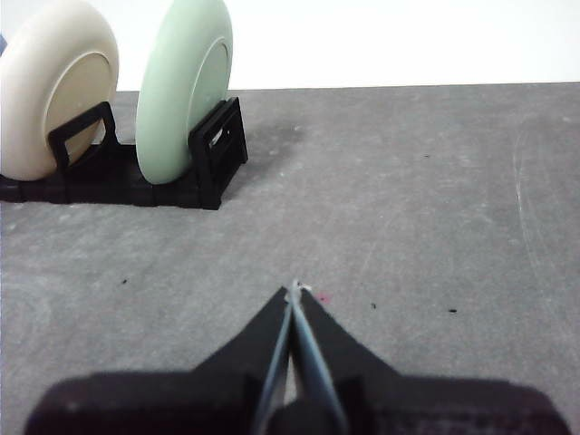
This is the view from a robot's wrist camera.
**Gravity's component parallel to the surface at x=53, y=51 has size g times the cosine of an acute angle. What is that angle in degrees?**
16

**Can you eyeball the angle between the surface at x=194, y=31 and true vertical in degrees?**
2

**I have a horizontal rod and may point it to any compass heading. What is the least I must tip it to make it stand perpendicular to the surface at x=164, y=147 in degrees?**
19

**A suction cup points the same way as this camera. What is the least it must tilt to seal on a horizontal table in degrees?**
56

